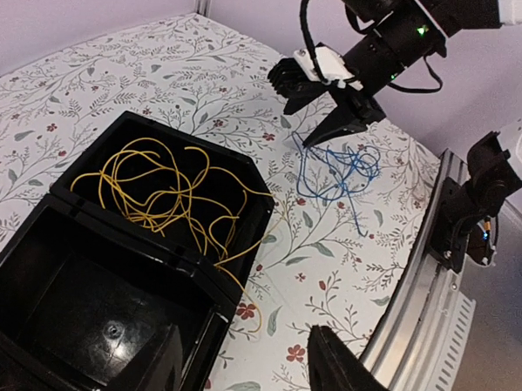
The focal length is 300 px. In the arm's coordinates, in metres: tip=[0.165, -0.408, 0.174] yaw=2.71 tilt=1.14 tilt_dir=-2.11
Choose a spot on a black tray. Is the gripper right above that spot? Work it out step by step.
Black tray: at (131, 127)
Where the gripper would land: (205, 367)
Offset right in the picture: about -0.095 m
Offset up in the picture: about 0.206 m
Picture right, in the arm's axes = (cos(yaw), sin(yaw)) = (cos(2.71), sin(2.71)) = (-0.908, 0.418)
Picture up, in the arm's axes = (-sin(yaw), cos(yaw)) = (-0.418, -0.908)
Move = offset right * picture right + offset up * picture up = -0.095 * (-0.908, 0.418) + 0.206 * (-0.418, -0.908) = (0.000, -0.227) m
Target = tip + move = (0.165, -0.408) + (0.000, -0.227) = (0.165, -0.635) m
Distance to move = sqrt(0.000^2 + (-0.227)^2) = 0.227 m
Lined up (within 0.02 m)? 0.227 >= 0.02, so no
